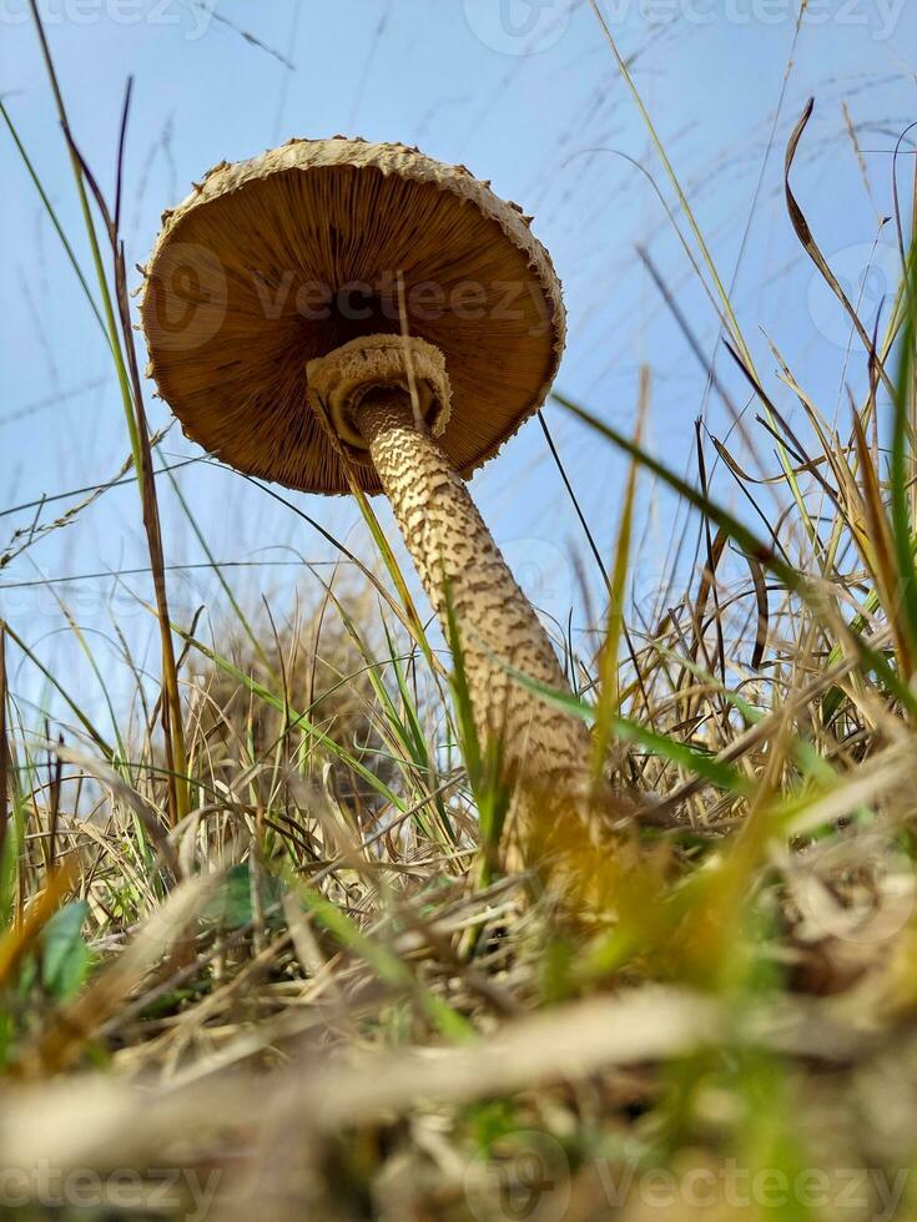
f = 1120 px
[request] I need the width of the dry grass blade at pixel (816, 252).
[reply] 0.2 in.
[request] How far from the dry grass blade at pixel (816, 252) is the mushroom stem at pixel (474, 594)?
[reply] 6.7 in.
[request] Find the depth of the mushroom stem.
[reply] 15.4 in.
